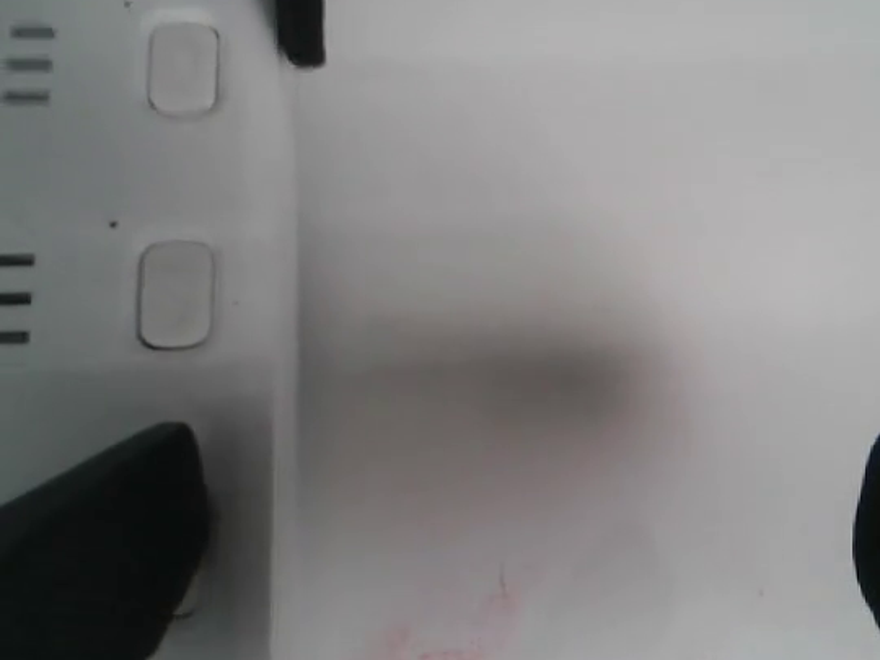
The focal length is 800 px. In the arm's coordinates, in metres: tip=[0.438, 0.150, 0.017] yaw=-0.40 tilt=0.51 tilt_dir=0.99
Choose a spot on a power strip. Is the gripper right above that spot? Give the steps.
Power strip: pixel (132, 194)
Spot straight below the gripper: (507, 516)
Offset right in the picture ≈ -0.062 m
Offset up in the picture ≈ 0.051 m
Picture right, in the arm's axes = (cos(yaw), sin(yaw)) = (cos(-0.40), sin(-0.40)) = (0.921, -0.389)
Picture up, in the arm's axes = (-sin(yaw), cos(yaw)) = (0.389, 0.921)
Move = offset right · picture right + offset up · picture up = -0.062 · (0.921, -0.389) + 0.051 · (0.389, 0.921) = (-0.037, 0.071) m
Goal = tip + move = (0.438, 0.150) + (-0.037, 0.071) = (0.401, 0.221) m
Length of the move = √((-0.037)² + 0.071²) = 0.080 m
Lined up (within 0.02 m)? 0.080 ≥ 0.02, so no
